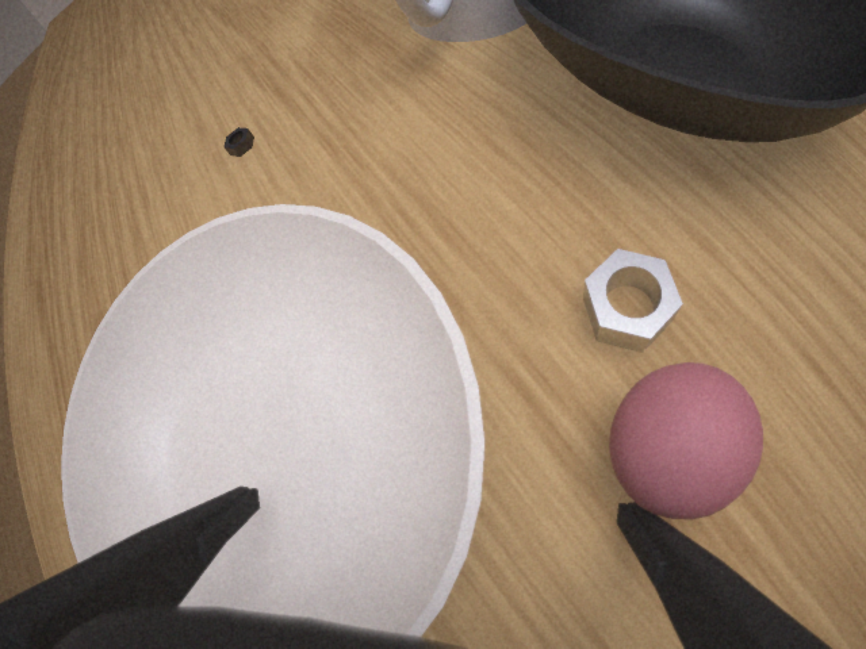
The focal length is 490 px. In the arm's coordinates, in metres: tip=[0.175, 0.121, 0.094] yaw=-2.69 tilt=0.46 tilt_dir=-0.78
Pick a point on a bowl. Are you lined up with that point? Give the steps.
Bowl: at (290, 411)
Where the gripper would land: (442, 513)
Offset right in the image ≈ -0.051 m
Offset up in the image ≈ 0.029 m
Image right, in the arm's axes = (cos(yaw), sin(yaw)) = (cos(-2.69), sin(-2.69)) = (-0.900, -0.436)
Image up, in the arm's axes = (-sin(yaw), cos(yaw)) = (0.436, -0.900)
Move = offset right * image right + offset up * image up = -0.051 * (-0.900, -0.436) + 0.029 * (0.436, -0.900) = (0.059, -0.004) m
New position = tip + move = (0.175, 0.121) + (0.059, -0.004) = (0.234, 0.117) m
Distance to move = sqrt(0.059^2 + (-0.004)^2) = 0.059 m
Lined up (within 0.02 m)? 0.059 >= 0.02, so no
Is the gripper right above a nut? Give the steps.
Nut: at (642, 279)
Where the gripper would land: (442, 513)
Offset right in the image ≈ 0.061 m
Offset up in the image ≈ 0.069 m
Image right, in the arm's axes = (cos(yaw), sin(yaw)) = (cos(-2.69), sin(-2.69)) = (-0.900, -0.436)
Image up, in the arm's axes = (-sin(yaw), cos(yaw)) = (0.436, -0.900)
Move = offset right * image right + offset up * image up = 0.061 * (-0.900, -0.436) + 0.069 * (0.436, -0.900) = (-0.025, -0.089) m
New position = tip + move = (0.175, 0.121) + (-0.025, -0.089) = (0.150, 0.032) m
Distance to move = sqrt((-0.025)^2 + (-0.089)^2) = 0.092 m
Lined up (within 0.02 m)? 0.092 >= 0.02, so no
